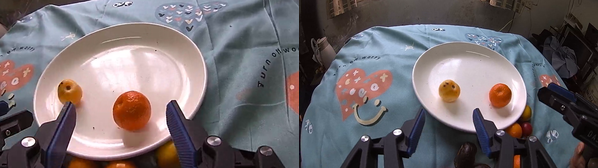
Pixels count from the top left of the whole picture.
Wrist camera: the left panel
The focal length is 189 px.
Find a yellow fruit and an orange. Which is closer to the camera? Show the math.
Yellow fruit: pixel (69, 91), depth ≈ 25.9 cm
Orange: pixel (131, 110), depth ≈ 20.3 cm
Depths: 20.3 < 25.9
Answer: orange
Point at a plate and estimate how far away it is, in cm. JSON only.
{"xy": [189, 53], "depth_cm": 27.2}
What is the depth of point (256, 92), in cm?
19.4
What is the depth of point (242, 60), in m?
0.249
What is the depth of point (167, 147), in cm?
17.2
